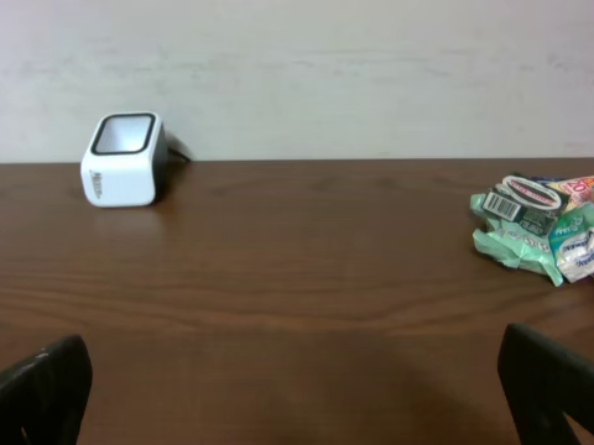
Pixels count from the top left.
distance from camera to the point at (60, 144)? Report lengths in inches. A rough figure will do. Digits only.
24
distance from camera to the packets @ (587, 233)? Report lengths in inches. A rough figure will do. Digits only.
14
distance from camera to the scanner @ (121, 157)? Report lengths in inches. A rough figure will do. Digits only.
19
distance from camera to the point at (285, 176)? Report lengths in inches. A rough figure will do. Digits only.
22
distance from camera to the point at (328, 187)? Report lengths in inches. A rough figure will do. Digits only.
21
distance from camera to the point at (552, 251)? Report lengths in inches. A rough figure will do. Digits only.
15
